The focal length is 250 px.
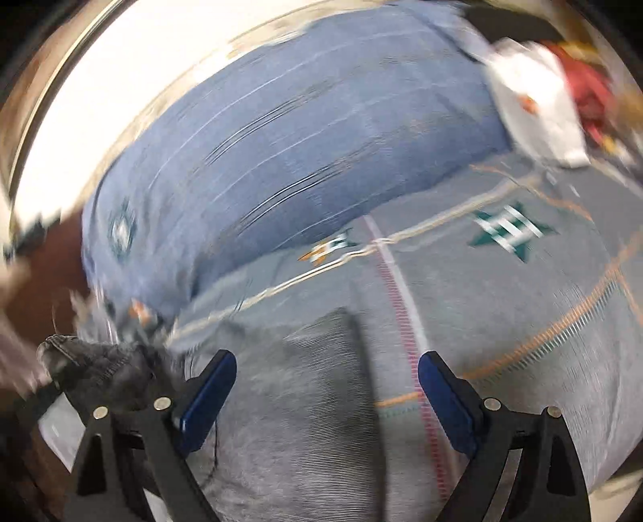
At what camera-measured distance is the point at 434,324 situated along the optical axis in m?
0.205

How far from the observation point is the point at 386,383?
189 millimetres

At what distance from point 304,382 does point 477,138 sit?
55.1 centimetres

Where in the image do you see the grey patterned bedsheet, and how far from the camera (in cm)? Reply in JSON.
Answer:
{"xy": [502, 305], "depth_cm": 17.6}

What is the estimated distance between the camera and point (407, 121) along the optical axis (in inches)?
15.20

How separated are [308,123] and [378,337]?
1.347 ft

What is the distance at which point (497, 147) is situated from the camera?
0.387 metres

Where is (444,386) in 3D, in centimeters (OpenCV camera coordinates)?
(4.7, 4.1, 8.2)

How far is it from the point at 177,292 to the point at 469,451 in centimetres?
65.1

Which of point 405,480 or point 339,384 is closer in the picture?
point 405,480

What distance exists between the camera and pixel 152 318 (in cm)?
56.1

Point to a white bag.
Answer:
[535, 105]

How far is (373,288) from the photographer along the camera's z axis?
274 mm

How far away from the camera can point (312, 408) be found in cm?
18.1

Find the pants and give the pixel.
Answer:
(101, 361)

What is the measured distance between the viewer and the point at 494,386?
0.455 ft

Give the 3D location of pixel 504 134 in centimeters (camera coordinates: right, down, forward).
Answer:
(40.4, -33.1, 37.0)

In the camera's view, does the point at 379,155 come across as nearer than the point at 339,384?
No

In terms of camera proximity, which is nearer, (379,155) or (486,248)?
(486,248)

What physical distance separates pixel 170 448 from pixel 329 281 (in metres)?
0.287

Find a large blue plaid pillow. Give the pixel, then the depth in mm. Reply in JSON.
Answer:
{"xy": [306, 133], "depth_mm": 414}
